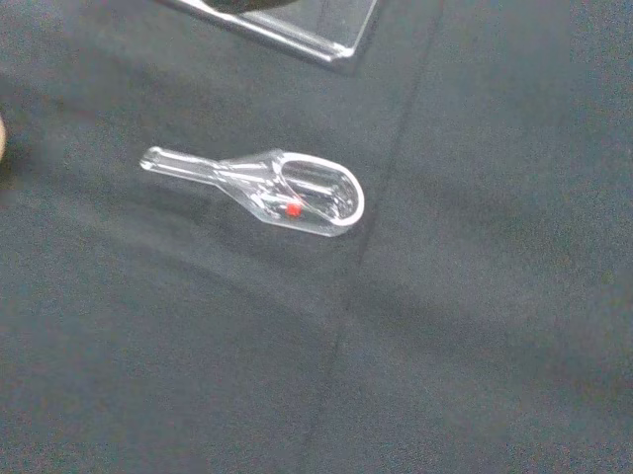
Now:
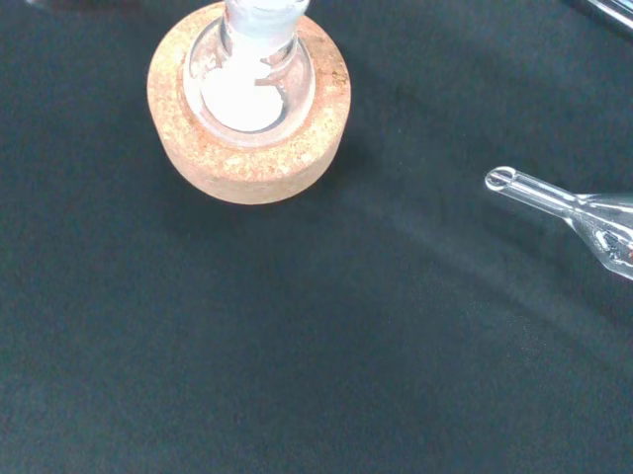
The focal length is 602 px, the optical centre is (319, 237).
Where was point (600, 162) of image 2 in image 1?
[255, 141]
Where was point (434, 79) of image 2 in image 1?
[96, 91]
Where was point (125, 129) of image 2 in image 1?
out of view
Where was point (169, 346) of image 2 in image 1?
out of view
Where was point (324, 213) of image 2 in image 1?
out of view
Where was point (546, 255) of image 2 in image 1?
[211, 220]
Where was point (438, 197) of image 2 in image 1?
[105, 186]
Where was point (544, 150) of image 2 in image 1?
[203, 137]
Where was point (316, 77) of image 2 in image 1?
out of view
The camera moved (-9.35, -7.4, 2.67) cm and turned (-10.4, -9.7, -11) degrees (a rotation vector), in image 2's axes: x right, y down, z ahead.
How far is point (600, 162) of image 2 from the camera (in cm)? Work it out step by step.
Same point in image 1: (255, 141)
Lens distortion: small
With the camera's turn undone = (255, 141) rotated by (10.4, 9.7, 11) degrees = (388, 24)
Disparity in x = 388 − 600 = -212 px
Pixels from centre = 388 − 319 = 69 px
Depth = (focal length × move right − pixels from centre × move ahead) / disparity = (602 × (-9.35) − 69 × 2.67) / (-212) = (-5628.7 − 184.23) / (-212) = -5812.93 / (-212) = 27.4 cm
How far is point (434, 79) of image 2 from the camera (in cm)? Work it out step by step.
Same point in image 1: (96, 91)
Lens distortion: small
With the camera's turn undone = (96, 91) rotated by (10.4, 9.7, 11) degrees = (237, -54)
Disparity in x = 237 − 434 = -197 px
Pixels from centre = 237 − 319 = -82 px
Depth = (focal length × move right − pixels from centre × move ahead) / disparity = (602 × (-9.35) − (-82) × 2.67) / (-197) = (-5628.7 − (-218.94)) / (-197) = -5409.76 / (-197) = 27.5 cm
